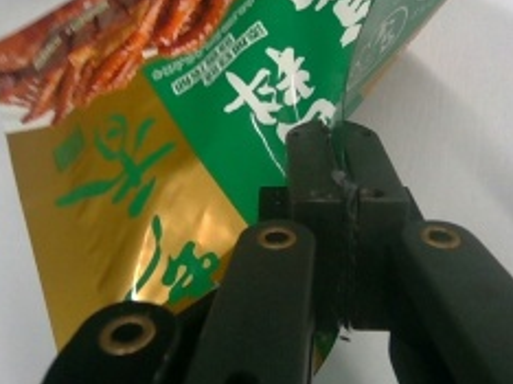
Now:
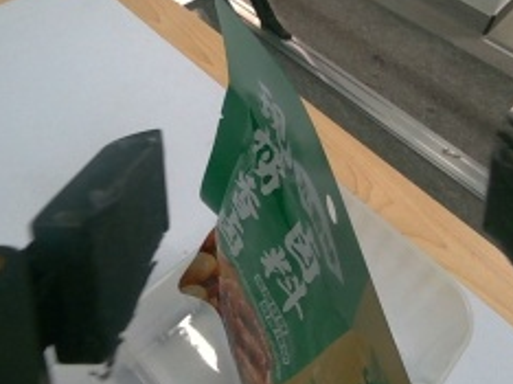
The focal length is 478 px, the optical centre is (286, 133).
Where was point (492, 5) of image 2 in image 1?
out of view
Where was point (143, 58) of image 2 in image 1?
out of view
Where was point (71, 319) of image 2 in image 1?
on the gripper
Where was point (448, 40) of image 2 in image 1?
out of view
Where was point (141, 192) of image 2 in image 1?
on the gripper
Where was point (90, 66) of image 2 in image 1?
out of view
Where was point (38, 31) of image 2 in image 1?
out of view
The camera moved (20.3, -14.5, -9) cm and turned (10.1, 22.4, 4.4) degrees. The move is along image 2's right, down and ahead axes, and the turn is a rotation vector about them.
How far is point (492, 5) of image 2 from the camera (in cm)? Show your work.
Same point in image 1: out of view, so can't triangulate
Depth: about 156.0 cm
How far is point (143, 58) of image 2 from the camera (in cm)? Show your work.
Same point in image 1: out of view, so can't triangulate
Depth: about 47.1 cm
